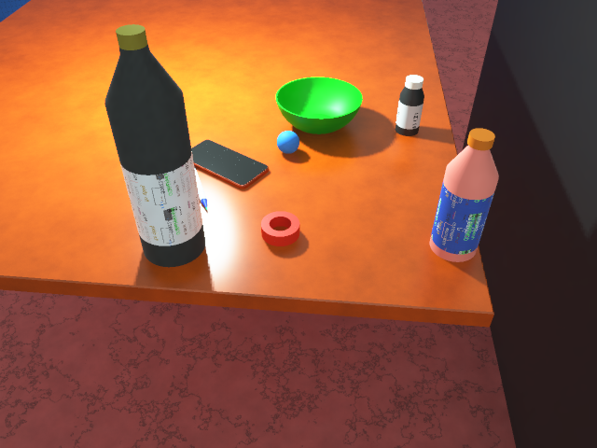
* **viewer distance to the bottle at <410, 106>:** 948 mm
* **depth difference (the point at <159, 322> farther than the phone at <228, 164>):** 824 mm
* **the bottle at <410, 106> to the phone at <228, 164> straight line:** 339 mm
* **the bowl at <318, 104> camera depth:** 1050 mm
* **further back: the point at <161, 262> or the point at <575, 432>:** the point at <575, 432>
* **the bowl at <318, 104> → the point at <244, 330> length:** 895 mm
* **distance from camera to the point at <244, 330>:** 1704 mm
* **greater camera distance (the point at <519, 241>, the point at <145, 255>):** the point at <519, 241>
